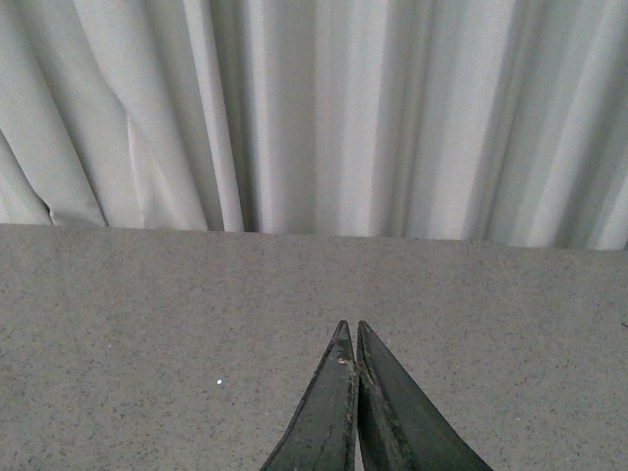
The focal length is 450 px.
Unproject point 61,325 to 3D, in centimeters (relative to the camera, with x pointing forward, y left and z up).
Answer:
(49.0, 28.0, -10.0)

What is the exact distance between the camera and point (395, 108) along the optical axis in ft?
1.86

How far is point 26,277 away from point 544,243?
2.303ft

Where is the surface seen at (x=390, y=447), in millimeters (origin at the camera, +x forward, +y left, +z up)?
(69, -12, -32)

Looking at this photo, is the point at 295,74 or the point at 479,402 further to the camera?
the point at 295,74

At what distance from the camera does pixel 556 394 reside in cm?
42.2

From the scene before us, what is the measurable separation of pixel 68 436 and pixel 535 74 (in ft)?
2.09

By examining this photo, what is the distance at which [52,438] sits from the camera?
376 millimetres

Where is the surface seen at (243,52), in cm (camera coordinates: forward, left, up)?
(53.6, 8.5, 22.0)

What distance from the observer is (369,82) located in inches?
21.33

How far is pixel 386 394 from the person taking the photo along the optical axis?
0.07m

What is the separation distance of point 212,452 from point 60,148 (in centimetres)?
44.8

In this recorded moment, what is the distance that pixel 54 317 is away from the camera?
19.69 inches

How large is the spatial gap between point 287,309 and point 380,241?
0.628ft

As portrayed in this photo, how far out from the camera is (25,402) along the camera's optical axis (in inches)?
15.99

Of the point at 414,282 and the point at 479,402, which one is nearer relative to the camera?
the point at 479,402

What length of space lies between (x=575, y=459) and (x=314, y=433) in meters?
0.40

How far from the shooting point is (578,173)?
0.60 metres

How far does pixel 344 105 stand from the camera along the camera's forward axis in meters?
0.57

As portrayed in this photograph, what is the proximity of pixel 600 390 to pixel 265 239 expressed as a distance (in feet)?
1.39

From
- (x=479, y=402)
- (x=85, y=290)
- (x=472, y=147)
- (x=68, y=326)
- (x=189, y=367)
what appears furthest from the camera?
(x=472, y=147)

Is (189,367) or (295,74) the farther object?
(295,74)

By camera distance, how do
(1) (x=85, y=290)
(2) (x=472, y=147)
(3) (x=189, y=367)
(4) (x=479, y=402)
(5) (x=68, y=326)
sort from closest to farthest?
(4) (x=479, y=402)
(3) (x=189, y=367)
(5) (x=68, y=326)
(1) (x=85, y=290)
(2) (x=472, y=147)
